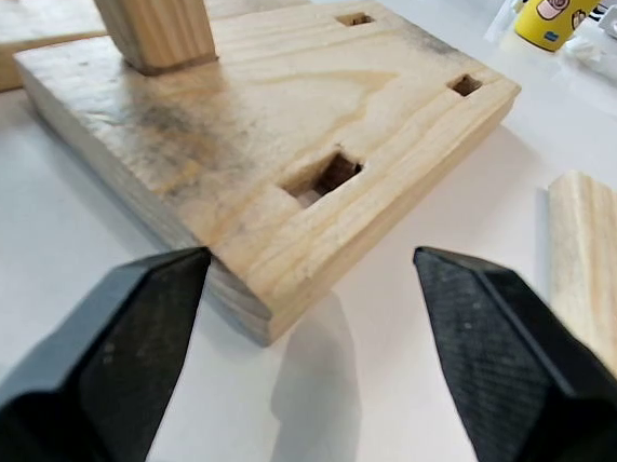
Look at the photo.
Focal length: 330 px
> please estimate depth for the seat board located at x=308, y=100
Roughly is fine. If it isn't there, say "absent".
about 6 inches
